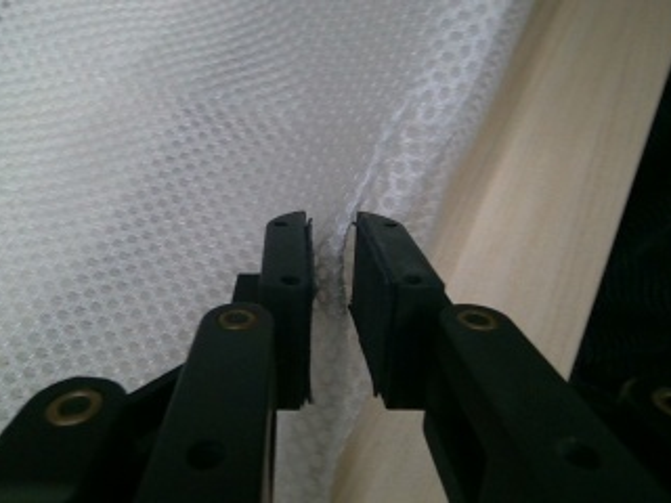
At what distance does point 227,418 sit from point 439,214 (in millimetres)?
109

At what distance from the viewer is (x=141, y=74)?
14.7 centimetres

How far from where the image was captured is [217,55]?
0.147 metres

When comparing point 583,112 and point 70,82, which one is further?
point 583,112

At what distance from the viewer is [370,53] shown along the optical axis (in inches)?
5.58

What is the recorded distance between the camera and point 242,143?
13.5cm

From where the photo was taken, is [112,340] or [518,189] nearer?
[112,340]

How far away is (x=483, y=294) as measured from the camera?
143 millimetres

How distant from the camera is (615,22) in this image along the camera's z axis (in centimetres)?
18.0

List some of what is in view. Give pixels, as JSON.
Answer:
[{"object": "mesh cloth", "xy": [87, 147]}]

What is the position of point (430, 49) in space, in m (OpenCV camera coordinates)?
(0.026, -0.055, 0.126)

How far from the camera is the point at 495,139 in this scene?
15.8cm

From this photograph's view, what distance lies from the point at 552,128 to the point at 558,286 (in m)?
0.056

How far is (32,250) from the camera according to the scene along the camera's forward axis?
0.420 ft

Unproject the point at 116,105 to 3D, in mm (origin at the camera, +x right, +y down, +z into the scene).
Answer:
(-72, -48, 145)

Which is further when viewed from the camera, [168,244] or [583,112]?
[583,112]

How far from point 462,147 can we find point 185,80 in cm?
9.4
